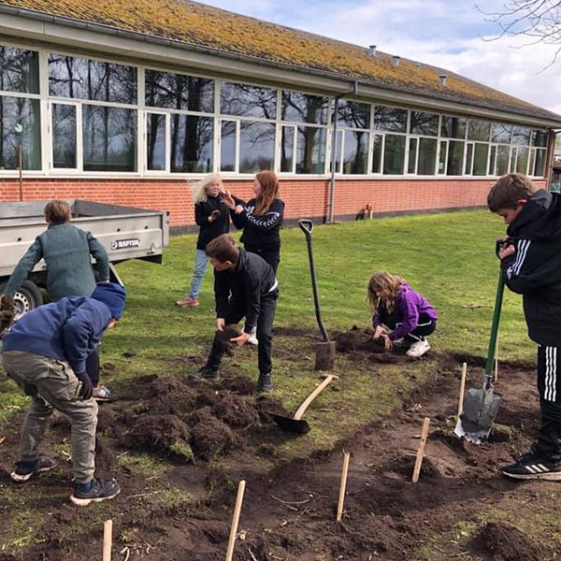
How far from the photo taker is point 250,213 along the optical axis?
6.00m

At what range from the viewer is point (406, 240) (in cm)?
1591

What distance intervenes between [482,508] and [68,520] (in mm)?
2318

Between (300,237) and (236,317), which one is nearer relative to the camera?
(236,317)

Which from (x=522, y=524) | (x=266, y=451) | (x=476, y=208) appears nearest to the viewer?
(x=522, y=524)

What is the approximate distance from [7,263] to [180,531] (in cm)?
390

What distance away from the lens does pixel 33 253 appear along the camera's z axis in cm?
479

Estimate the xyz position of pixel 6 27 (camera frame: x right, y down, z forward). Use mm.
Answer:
(-4588, -4229, 10297)

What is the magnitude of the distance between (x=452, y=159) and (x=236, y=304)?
21123 millimetres

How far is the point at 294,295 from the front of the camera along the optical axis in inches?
352

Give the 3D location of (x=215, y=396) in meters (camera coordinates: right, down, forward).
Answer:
(-0.50, 0.90, 4.74)

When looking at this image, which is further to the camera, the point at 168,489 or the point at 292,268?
the point at 292,268

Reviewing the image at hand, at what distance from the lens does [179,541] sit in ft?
10.3

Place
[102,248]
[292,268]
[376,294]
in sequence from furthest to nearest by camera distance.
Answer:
[292,268]
[376,294]
[102,248]

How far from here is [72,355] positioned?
3141mm

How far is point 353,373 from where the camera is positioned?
5883 mm

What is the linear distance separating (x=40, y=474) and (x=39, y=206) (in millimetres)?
5723

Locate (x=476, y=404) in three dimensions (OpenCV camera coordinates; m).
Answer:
(1.38, 0.87, 4.35)

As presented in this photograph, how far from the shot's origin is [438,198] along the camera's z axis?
2398cm

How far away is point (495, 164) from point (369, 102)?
10364 mm

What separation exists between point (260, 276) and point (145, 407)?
53.7 inches

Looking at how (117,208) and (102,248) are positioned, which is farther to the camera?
(117,208)

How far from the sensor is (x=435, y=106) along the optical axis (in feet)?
68.4
